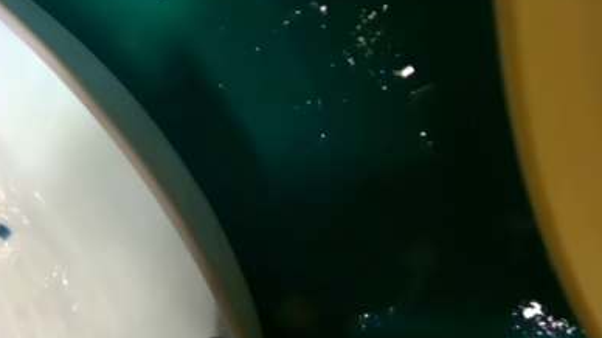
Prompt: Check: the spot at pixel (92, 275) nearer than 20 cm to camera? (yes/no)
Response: Yes

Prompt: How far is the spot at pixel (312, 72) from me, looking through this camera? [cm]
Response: Approx. 7.5 cm

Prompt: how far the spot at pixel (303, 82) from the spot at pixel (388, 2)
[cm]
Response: Approx. 1.6 cm

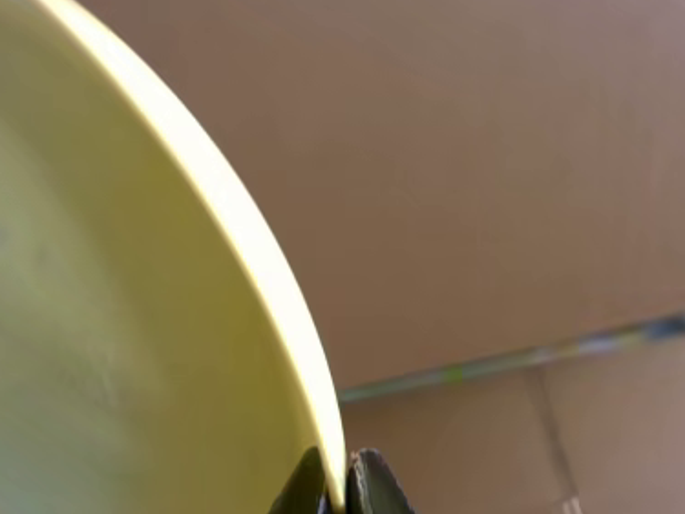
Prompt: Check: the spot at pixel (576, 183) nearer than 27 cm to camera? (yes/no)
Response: No

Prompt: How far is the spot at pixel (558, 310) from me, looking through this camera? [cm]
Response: Approx. 78.5 cm

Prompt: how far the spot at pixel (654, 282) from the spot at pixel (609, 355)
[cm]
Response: Approx. 16.3 cm

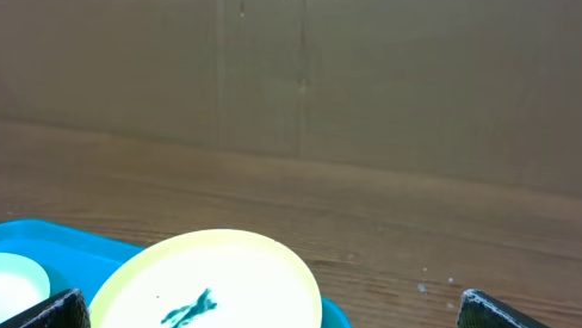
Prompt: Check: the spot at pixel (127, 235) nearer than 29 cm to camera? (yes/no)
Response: No

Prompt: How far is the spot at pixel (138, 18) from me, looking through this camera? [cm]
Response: Approx. 63.2 cm

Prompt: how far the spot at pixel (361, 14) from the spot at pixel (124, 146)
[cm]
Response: Approx. 45.7 cm

